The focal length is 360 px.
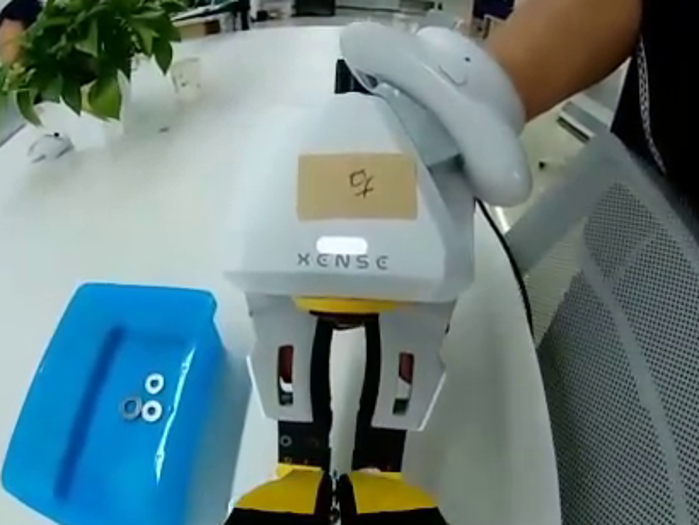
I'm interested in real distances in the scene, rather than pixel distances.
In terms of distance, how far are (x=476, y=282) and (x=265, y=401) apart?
228 mm

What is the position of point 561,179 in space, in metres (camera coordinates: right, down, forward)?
(0.203, -0.085, 0.298)

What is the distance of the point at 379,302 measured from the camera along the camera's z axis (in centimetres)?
8.9

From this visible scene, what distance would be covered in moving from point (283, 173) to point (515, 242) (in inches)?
12.81

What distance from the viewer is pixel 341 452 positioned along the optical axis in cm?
20.2

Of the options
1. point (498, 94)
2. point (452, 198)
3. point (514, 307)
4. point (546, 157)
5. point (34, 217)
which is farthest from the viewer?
point (546, 157)

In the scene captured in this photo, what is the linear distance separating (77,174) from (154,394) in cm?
44.4

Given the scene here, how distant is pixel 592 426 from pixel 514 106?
267 mm

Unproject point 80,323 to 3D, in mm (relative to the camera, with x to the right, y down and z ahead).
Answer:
(-200, 39, 212)

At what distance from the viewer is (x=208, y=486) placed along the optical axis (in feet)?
0.58

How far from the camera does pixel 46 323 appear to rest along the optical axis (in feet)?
0.83

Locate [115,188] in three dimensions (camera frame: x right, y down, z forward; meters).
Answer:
(-0.313, -0.111, 0.407)

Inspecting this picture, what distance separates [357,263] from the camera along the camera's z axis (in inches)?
2.98

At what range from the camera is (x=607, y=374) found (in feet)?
0.75

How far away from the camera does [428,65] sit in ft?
0.24

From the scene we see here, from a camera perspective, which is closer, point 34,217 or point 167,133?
point 34,217

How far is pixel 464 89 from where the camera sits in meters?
0.07

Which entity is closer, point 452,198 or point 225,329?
point 452,198

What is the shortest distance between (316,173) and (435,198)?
28 millimetres

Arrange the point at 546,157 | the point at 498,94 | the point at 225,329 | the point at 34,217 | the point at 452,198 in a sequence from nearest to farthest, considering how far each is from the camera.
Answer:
the point at 498,94
the point at 452,198
the point at 225,329
the point at 34,217
the point at 546,157

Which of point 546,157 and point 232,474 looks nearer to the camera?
point 232,474

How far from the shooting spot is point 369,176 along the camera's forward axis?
0.08m
